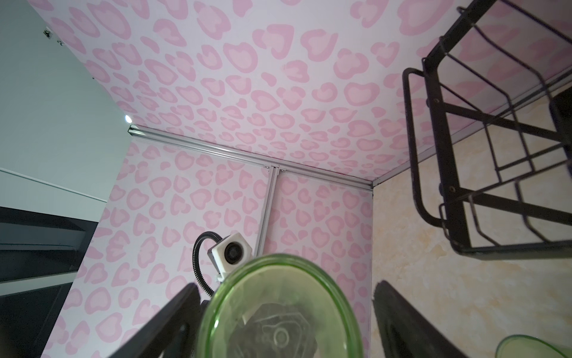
(1) What's the 3D distance the point at x=251, y=193 to the point at x=444, y=308 (m)? Number only.
Solution: 0.612
(2) please estimate depth for the point at x=517, y=249
Report lengths in m. Number only.
Solution: 0.115
(3) Find which of the point at x=420, y=74 and the point at x=79, y=348 lies farther from the camera.
Solution: point at x=79, y=348
(4) Which has the lower depth value, the point at x=251, y=193 or the point at x=444, y=308?
Solution: point at x=444, y=308
